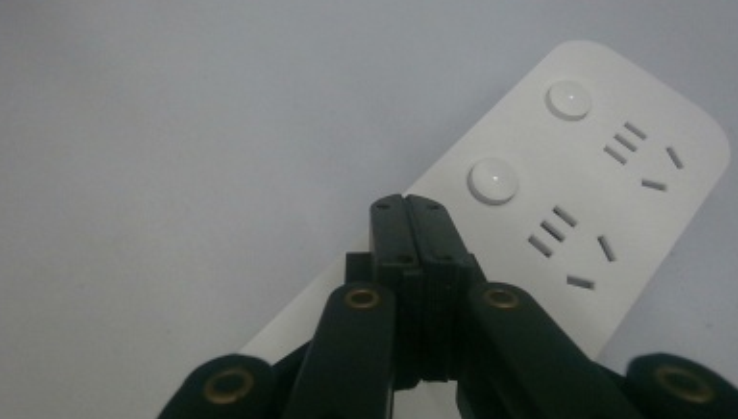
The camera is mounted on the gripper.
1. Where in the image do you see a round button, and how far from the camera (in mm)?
(492, 181), 125 mm
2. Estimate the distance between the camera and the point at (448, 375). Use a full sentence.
The estimated depth of the point at (448, 375) from the camera is 76 mm.
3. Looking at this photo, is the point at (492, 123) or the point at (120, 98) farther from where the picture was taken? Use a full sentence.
Between the point at (120, 98) and the point at (492, 123), the one that lies farther from the camera is the point at (120, 98).
